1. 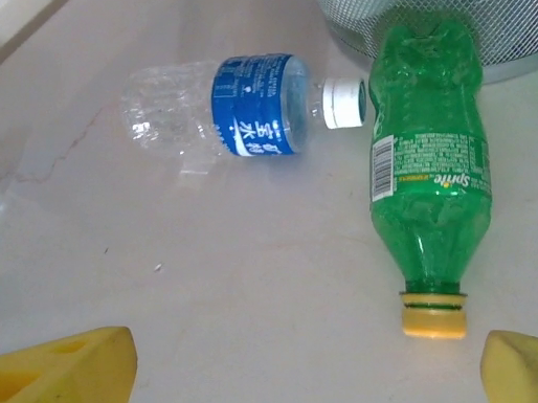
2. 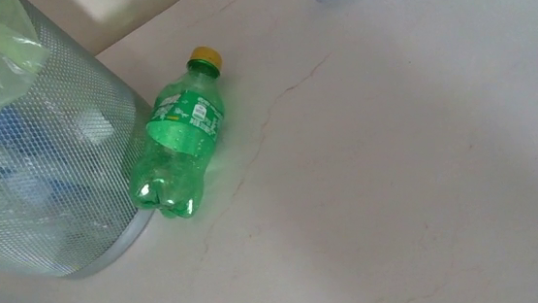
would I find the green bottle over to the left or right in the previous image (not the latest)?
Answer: right
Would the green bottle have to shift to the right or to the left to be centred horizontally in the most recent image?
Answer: right
